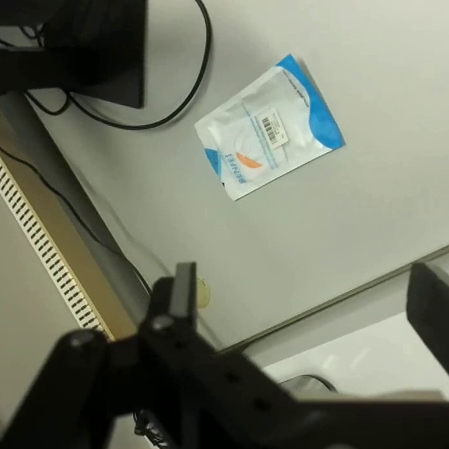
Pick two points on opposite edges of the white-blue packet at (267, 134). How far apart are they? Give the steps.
Real span ≈ 13.5 cm
Edge pixels: (242, 90), (289, 171)
Span in the image = √((289 - 242)² + (171 - 90)²) = 94 px
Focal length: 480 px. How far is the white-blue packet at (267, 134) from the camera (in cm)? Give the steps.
Depth = focal length × real span / span in the image = 480 × 13.5 / 94 = 68.9 cm
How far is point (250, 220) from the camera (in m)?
0.75
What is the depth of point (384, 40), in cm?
56.2
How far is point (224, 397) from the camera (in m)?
0.09
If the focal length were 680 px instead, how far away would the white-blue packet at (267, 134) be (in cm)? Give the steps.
Depth = focal length × real span / span in the image = 680 × 13.5 / 94 = 97.7 cm
